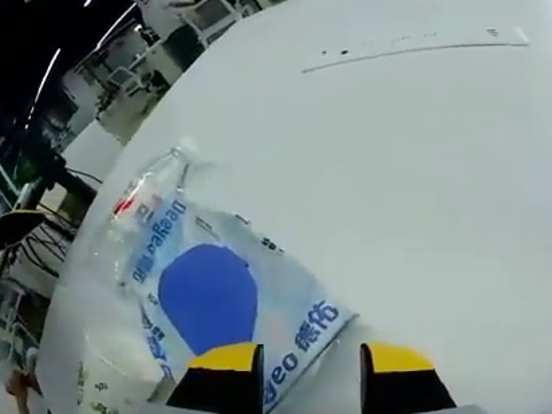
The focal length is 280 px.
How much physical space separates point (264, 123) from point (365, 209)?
172 millimetres

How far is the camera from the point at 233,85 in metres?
0.432

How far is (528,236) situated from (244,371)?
158 mm

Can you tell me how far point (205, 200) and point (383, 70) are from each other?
0.230 metres

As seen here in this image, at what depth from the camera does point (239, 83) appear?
1.388ft

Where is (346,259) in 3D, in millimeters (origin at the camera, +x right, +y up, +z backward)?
(42, -32, -165)

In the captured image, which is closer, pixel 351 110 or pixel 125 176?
pixel 351 110

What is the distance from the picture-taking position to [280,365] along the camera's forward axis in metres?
0.130

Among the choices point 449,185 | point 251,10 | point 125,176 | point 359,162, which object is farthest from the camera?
point 251,10

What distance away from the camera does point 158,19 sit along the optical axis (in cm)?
274.0

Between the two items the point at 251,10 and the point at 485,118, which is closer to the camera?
the point at 485,118

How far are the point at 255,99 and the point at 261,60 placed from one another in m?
0.143

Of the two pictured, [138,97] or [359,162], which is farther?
[138,97]

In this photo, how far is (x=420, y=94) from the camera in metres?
0.213

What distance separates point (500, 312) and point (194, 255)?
21.5 cm

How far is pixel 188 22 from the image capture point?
2.330m

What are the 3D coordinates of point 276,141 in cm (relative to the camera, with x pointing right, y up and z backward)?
(0.0, 6.4, -27.2)

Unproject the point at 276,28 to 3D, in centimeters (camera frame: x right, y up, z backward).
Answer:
(-0.8, 40.3, -54.8)

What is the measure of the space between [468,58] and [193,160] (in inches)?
13.30

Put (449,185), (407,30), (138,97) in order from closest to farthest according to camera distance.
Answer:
(449,185) < (407,30) < (138,97)

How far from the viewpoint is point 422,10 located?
31.5 cm

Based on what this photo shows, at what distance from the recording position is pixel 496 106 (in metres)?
0.164

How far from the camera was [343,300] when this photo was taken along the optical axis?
0.151 meters
